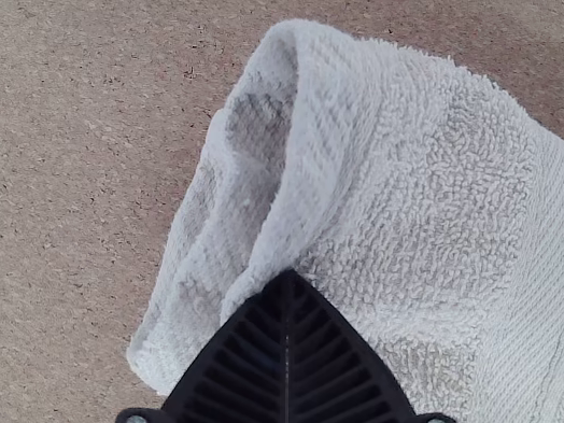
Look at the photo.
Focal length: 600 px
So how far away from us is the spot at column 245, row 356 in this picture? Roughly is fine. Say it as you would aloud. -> one hundred sixteen millimetres
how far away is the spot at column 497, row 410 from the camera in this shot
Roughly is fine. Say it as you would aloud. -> one hundred sixty millimetres
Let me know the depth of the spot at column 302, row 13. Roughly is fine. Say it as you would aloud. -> one hundred sixty-three millimetres
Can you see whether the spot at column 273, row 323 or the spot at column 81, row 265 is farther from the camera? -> the spot at column 81, row 265
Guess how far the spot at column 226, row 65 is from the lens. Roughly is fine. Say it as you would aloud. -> one hundred sixty millimetres
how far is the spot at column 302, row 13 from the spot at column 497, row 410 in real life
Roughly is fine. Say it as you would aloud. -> one hundred thirty-two millimetres
